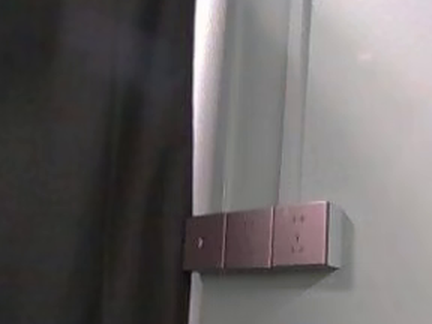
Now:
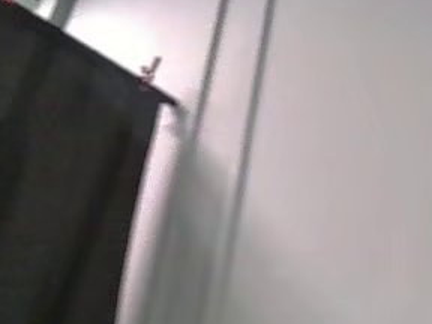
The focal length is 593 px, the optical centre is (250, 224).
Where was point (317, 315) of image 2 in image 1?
[415, 101]
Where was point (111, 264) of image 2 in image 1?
[177, 72]
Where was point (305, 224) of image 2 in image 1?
out of view
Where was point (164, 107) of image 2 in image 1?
out of view
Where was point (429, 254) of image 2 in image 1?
out of view
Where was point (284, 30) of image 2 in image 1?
out of view
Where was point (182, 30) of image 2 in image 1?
out of view
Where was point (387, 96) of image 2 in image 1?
out of view
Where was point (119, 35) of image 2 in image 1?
out of view
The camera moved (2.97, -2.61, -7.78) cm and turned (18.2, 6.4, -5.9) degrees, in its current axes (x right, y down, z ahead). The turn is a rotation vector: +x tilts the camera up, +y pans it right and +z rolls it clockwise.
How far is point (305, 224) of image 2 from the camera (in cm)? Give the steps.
In image 1: out of view, so can't triangulate
Estimated depth ≈ 94.8 cm
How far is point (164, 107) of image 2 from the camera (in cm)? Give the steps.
In image 1: out of view, so can't triangulate
Estimated depth ≈ 128.9 cm
